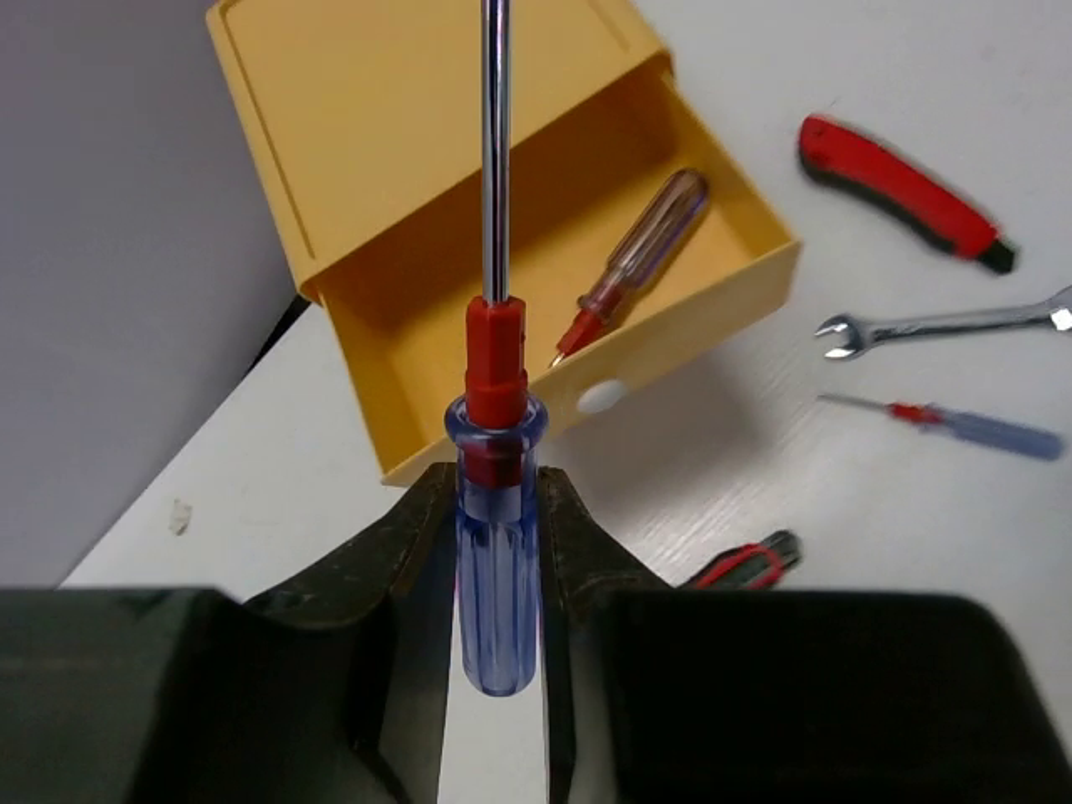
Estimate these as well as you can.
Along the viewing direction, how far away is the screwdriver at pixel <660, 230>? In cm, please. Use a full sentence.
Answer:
From the viewpoint of this photo, the screwdriver at pixel <660, 230> is 29.9 centimeters away.
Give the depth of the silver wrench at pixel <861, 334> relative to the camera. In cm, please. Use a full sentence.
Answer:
The range from the camera to the silver wrench at pixel <861, 334> is 41.5 centimeters.
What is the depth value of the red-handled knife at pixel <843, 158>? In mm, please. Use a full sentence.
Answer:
In camera coordinates, the red-handled knife at pixel <843, 158> has a depth of 428 millimeters.
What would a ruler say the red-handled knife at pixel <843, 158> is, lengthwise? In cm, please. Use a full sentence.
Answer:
The longest side of the red-handled knife at pixel <843, 158> is approximately 15.2 centimeters.
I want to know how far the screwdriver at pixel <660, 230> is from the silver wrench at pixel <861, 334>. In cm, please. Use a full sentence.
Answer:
A straight line from the screwdriver at pixel <660, 230> to the silver wrench at pixel <861, 334> would be 19.4 centimeters long.
